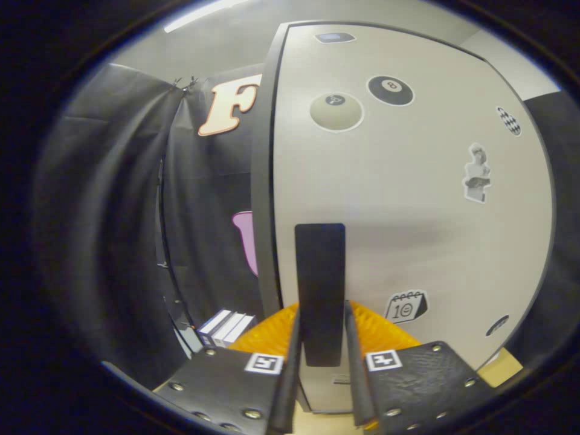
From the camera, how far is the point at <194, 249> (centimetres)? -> It's 67.4 centimetres away.
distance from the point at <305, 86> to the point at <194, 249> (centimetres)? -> About 70.0 centimetres apart.
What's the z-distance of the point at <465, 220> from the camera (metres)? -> 0.121 metres from the camera.
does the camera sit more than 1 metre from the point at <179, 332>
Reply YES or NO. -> NO
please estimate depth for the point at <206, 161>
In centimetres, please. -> Maybe 67.6 centimetres.
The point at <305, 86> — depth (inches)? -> Somewhere near 5.5 inches.
